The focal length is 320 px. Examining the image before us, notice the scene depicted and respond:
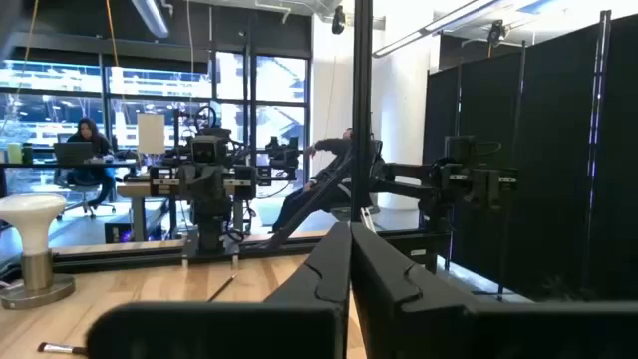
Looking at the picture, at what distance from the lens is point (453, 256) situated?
2.890m

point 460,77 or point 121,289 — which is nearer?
point 121,289

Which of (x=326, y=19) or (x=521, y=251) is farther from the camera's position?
(x=326, y=19)

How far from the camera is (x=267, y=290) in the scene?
1.963ft

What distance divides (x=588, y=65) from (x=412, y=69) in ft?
7.500

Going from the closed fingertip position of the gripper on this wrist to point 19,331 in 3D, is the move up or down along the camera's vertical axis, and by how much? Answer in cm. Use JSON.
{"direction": "down", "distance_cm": 19.6}

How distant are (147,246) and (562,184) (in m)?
2.212

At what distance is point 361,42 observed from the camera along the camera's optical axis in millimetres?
758

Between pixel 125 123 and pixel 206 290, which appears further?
pixel 125 123

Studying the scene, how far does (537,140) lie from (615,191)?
516mm

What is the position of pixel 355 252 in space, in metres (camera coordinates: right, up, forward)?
(0.009, -0.019, 0.088)

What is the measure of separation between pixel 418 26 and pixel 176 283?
3952 mm

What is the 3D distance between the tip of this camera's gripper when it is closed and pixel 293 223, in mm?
678

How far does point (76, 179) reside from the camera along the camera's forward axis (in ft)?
11.943

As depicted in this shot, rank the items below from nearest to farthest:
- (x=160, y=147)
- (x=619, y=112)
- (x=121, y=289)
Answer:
1. (x=121, y=289)
2. (x=619, y=112)
3. (x=160, y=147)

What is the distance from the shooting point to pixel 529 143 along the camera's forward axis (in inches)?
82.69

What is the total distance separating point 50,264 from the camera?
1.856ft

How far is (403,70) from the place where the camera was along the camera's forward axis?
396.6 centimetres

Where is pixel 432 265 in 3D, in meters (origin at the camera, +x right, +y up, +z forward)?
(0.306, -0.229, 0.887)

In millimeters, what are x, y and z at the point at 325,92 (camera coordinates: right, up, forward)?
(59, 1212, 4340)

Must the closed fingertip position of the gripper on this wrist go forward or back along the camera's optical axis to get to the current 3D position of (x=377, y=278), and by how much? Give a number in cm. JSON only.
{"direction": "back", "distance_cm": 3.7}

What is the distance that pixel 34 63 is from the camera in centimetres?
360.4

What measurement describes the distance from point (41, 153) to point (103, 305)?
410.6 cm

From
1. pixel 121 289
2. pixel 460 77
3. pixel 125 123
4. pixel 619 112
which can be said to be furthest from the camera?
pixel 125 123

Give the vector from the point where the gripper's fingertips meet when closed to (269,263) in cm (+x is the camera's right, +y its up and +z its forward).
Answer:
(-12.6, -16.4, 62.2)

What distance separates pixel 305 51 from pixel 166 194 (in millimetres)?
4291

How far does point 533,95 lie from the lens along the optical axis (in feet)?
6.701
